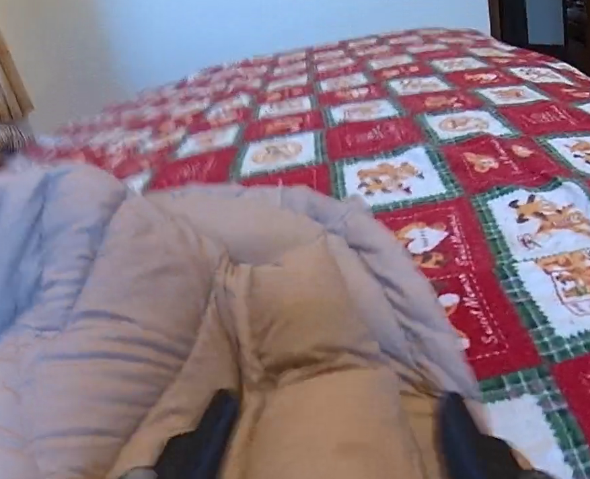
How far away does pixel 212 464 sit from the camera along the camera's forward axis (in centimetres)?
8.4

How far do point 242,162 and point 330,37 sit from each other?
1792 mm

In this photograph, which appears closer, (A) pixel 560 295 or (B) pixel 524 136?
(A) pixel 560 295

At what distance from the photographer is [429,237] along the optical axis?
9.64 inches

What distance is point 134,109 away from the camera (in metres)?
1.03

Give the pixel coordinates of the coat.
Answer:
(320, 441)

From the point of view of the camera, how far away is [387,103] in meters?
0.49

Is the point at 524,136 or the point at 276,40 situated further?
the point at 276,40

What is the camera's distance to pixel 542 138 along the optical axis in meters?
0.32

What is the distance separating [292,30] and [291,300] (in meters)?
2.07

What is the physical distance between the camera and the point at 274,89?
2.344 feet

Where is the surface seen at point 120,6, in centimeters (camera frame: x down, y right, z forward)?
(-123.0, -91.6, 176.3)

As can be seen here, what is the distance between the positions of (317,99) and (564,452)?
54.2 centimetres

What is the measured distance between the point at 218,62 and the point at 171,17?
0.36 metres

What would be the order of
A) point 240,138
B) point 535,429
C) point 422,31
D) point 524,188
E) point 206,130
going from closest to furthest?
point 535,429 → point 524,188 → point 240,138 → point 206,130 → point 422,31

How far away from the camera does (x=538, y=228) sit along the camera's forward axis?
0.22m

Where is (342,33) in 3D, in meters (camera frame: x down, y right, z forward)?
(-1.057, 0.217, 1.909)

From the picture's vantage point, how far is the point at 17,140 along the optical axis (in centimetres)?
131.2
